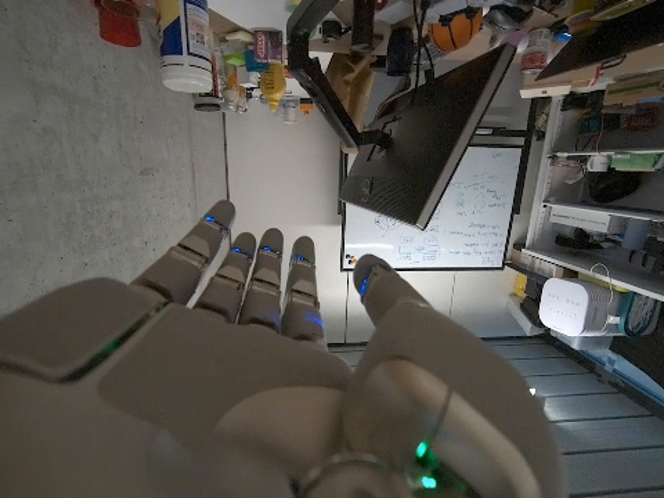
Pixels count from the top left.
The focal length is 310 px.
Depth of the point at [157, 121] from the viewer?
Roughly 3.2 ft.
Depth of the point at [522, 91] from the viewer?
Roughly 3.8 ft.
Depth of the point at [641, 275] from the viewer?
Roughly 5.6 ft.
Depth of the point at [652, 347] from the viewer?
Roughly 6.1 ft.
